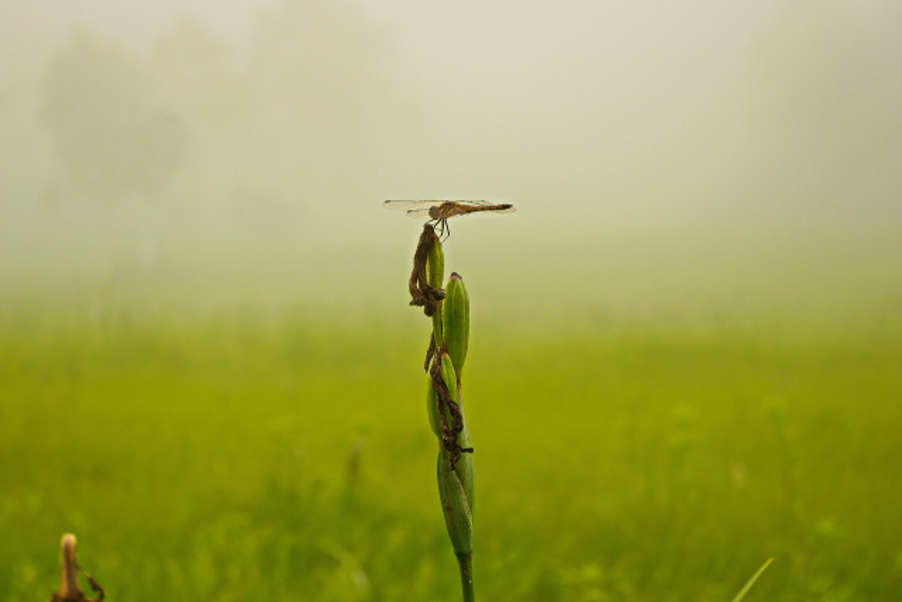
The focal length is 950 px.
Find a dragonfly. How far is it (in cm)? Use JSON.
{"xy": [444, 210], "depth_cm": 31.3}
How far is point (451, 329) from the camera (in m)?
0.28
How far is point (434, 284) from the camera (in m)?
0.28
